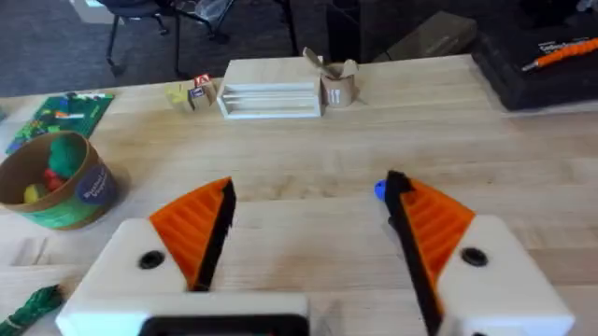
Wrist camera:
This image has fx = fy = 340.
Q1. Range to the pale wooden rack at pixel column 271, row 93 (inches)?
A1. 24.9in.

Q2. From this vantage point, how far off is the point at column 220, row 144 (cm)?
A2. 62.4cm.

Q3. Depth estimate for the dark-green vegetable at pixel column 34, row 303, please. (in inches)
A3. 17.7in.

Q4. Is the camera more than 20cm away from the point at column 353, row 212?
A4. Yes.

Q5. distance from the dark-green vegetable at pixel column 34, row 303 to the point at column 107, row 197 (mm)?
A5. 170mm.

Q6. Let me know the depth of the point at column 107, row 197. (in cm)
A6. 55.0cm.

